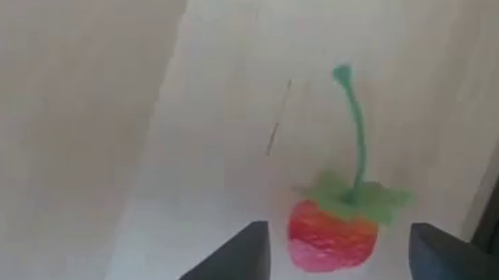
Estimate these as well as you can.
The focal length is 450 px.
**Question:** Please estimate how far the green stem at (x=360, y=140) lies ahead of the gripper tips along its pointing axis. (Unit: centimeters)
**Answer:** 2.7 cm

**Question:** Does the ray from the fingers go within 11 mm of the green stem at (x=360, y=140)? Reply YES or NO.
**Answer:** NO

